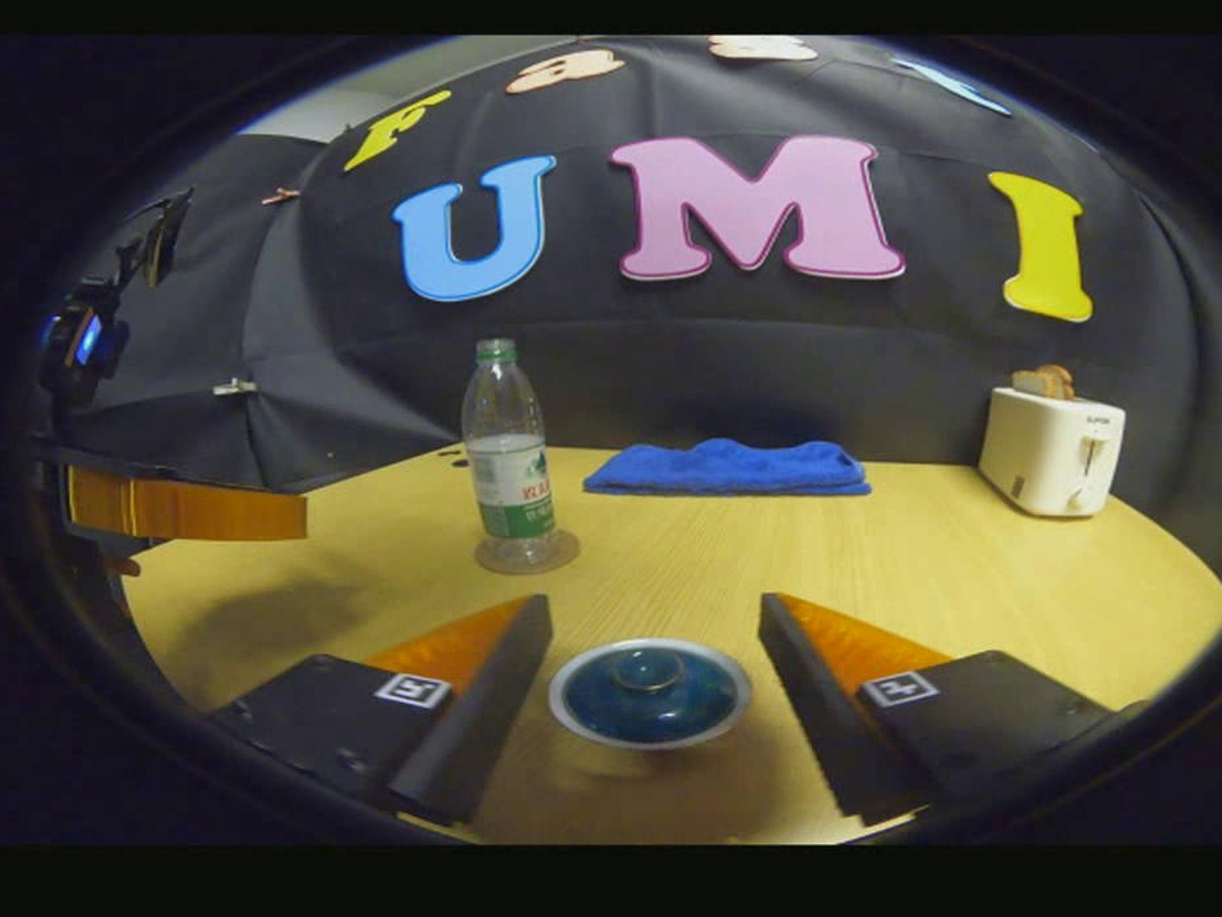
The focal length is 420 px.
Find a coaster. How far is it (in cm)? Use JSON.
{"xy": [568, 551], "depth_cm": 39.2}
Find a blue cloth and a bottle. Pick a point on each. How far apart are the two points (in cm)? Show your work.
Blue cloth: pixel (726, 469), depth ≈ 55.8 cm
Bottle: pixel (503, 432), depth ≈ 33.2 cm
Offset across the image ≈ 22.5 cm
Depth offset = 55.8 - 33.2 = 22.6 cm
Distance = √(offset across the image² + depth offset²) = √(22.5² + 22.6²) = 31.9 cm
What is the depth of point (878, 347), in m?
0.508
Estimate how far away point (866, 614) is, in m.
0.258
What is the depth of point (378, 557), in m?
0.362
